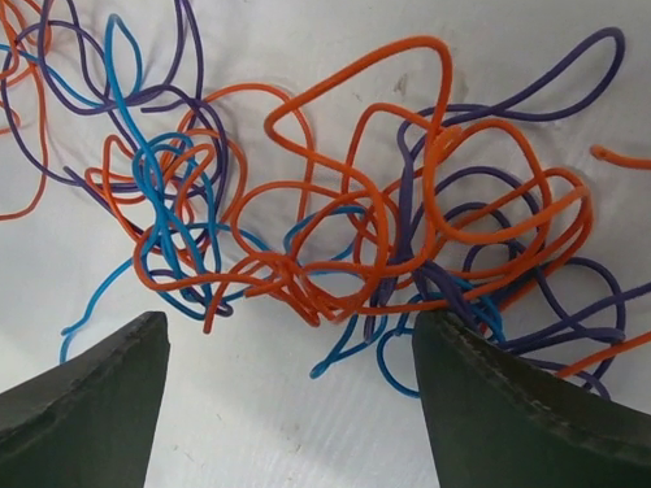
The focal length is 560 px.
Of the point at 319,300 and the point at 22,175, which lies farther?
the point at 22,175

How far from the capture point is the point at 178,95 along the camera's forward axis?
0.191 m

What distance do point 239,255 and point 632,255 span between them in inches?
4.52

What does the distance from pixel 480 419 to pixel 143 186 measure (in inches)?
4.90

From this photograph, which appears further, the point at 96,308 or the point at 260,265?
the point at 96,308

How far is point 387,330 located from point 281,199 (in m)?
0.053

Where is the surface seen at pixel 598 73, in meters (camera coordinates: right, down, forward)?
(0.063, -0.040, 0.135)

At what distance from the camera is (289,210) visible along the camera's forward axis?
177 mm

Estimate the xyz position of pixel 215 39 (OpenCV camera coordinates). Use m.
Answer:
(-0.037, -0.067, 0.181)

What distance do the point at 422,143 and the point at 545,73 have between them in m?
0.034

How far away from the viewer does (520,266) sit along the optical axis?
5.58 inches

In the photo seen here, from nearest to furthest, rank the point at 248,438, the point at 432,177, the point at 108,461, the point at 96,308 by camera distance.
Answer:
the point at 108,461
the point at 432,177
the point at 248,438
the point at 96,308

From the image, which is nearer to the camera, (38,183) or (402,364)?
(402,364)

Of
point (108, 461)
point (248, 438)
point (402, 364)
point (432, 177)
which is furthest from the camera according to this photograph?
point (248, 438)

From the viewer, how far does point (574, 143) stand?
0.139 m

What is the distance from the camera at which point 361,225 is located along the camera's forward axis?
6.49 inches

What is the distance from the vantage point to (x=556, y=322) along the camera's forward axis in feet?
0.477

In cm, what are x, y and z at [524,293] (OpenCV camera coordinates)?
(5.1, 1.3, 14.8)

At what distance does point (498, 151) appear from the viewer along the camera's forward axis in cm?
14.7

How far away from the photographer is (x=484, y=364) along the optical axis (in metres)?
0.102

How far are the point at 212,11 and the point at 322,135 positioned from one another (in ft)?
0.189

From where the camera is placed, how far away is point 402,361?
0.547ft

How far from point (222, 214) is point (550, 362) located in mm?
110
